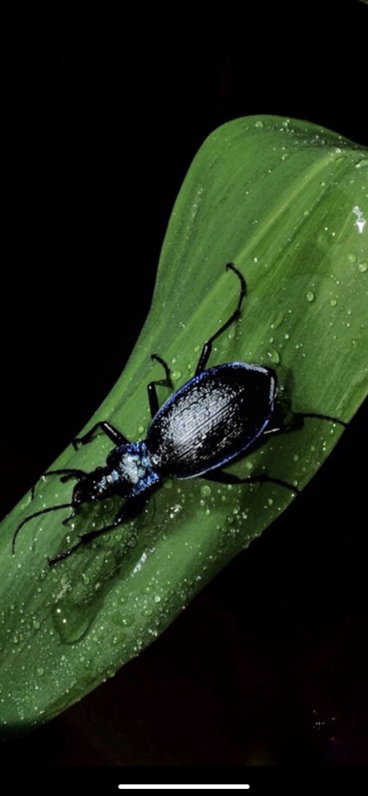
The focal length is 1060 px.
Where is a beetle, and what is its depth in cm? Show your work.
Location: (182, 435)
Edge pixels: (13, 551), (276, 375)
Size in the image = √((276 - 13)² + (551 - 375)²) = 316 px
Actual size ≈ 3.4 cm
Depth = focal length · actual size / size in the image = 1060 · 3.4 / 316 = 11.4 cm
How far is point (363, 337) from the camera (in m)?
0.104
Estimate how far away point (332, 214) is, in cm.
10.7
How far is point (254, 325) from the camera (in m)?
0.110
